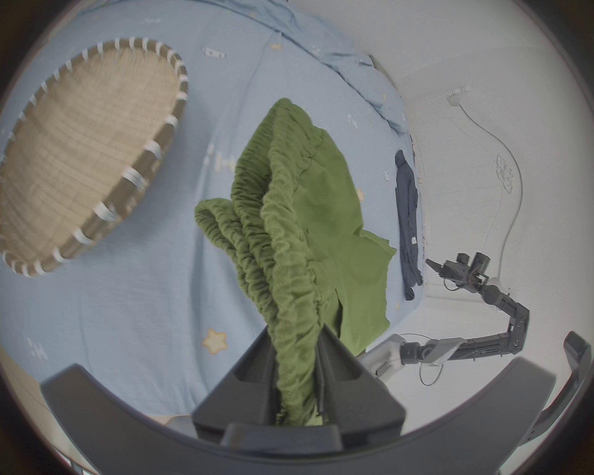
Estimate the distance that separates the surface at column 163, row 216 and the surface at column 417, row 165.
Approximately 127.7 cm.
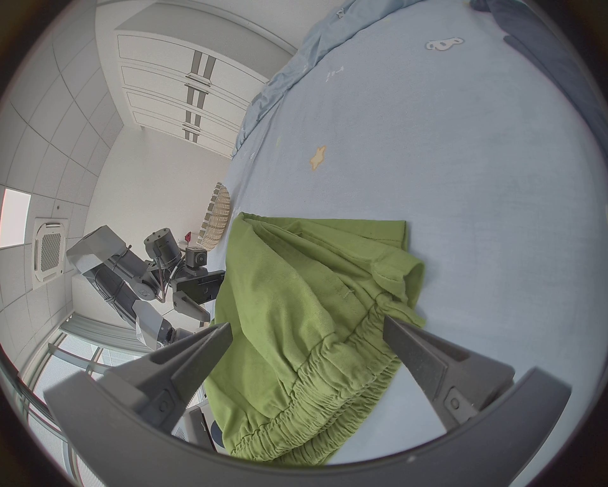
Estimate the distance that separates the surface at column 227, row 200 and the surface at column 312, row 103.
Approximately 39.5 cm.
